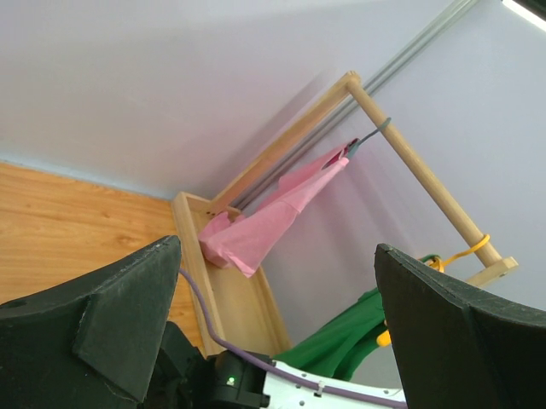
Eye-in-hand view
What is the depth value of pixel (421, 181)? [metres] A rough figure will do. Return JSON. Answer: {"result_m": 0.63}
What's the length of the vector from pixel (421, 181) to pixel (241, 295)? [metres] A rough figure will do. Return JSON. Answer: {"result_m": 0.55}
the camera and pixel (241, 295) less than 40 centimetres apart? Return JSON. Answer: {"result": false}
